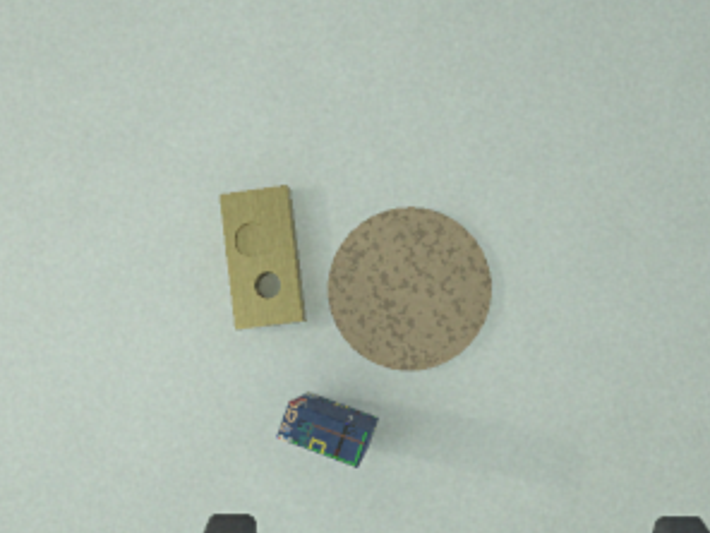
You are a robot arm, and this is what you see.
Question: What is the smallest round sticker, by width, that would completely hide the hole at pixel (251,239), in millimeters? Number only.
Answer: 19

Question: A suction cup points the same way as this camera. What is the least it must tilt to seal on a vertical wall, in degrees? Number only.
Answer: 82

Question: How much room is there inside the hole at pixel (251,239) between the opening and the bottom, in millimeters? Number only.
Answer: 4

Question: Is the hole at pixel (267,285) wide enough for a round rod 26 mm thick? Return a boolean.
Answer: false

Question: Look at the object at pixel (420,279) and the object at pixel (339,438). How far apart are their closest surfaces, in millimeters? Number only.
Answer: 27

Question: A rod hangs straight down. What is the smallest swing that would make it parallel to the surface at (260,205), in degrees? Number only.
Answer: 90

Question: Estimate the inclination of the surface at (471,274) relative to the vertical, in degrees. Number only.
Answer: 90

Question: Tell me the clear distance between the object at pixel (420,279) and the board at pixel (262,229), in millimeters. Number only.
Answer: 14

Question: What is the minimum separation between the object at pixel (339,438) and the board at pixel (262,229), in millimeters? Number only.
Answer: 39

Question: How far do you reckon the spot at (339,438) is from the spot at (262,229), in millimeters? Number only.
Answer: 127

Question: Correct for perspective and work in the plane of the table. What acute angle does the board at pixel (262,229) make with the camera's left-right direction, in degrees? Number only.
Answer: 83

